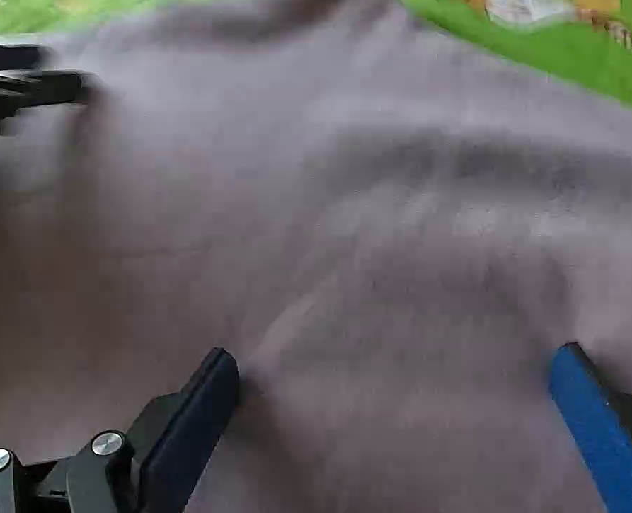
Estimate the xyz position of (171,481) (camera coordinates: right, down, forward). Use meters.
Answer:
(-0.032, 0.046, 0.079)

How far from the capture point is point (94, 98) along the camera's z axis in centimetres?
21.6

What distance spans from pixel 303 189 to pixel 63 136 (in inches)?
6.04

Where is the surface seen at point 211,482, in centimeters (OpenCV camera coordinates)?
(-3.1, 6.3, 10.9)

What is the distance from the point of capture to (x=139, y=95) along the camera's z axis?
205 mm

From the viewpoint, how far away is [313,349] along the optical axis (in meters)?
0.12

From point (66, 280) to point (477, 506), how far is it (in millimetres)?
164

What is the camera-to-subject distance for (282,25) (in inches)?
7.77

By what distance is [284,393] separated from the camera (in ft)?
0.39

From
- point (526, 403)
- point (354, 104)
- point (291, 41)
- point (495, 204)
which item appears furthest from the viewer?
point (291, 41)

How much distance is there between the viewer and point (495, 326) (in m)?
0.11

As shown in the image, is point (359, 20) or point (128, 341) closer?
point (128, 341)

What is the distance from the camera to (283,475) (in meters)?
0.11

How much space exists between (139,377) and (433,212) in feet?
0.36

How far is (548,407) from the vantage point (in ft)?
0.32

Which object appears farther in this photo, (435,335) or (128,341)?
(128,341)

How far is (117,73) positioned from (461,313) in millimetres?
225

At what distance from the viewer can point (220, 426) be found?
10.7 centimetres

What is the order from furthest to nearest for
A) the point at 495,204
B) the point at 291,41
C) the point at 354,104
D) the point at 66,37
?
the point at 66,37 > the point at 291,41 > the point at 354,104 > the point at 495,204

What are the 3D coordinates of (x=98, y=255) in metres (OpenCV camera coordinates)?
(-0.088, 0.000, 0.159)

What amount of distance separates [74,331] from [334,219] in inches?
4.15

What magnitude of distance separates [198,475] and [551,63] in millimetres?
225
